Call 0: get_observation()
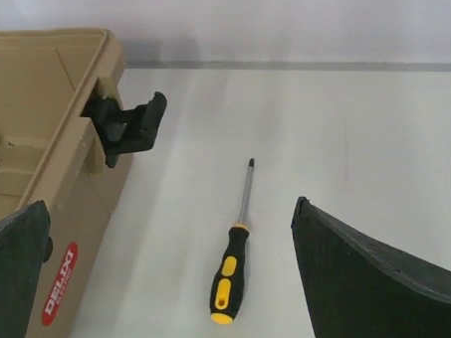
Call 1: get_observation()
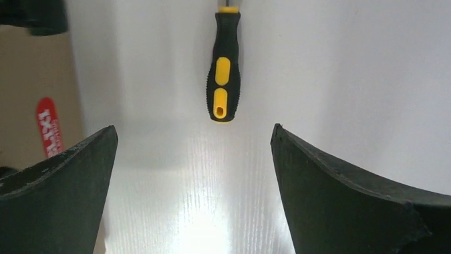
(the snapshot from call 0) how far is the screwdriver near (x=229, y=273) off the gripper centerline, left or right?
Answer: 5.3 centimetres right or so.
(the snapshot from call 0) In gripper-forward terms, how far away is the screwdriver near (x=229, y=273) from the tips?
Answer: The screwdriver near (x=229, y=273) is 9.3 centimetres ahead.
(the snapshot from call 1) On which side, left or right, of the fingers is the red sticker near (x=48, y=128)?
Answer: Confirmed: left.
